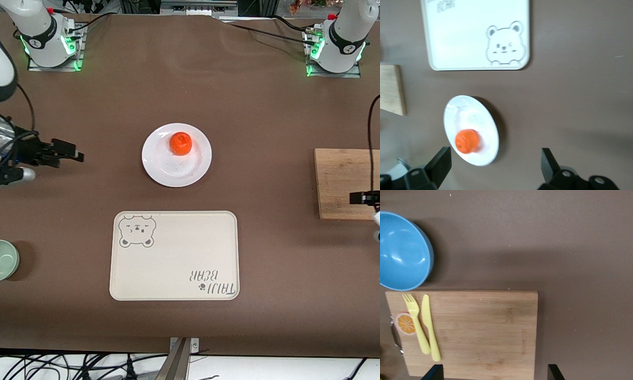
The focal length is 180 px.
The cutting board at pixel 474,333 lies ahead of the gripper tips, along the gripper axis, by 23.4 cm.
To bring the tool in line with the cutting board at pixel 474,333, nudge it left.
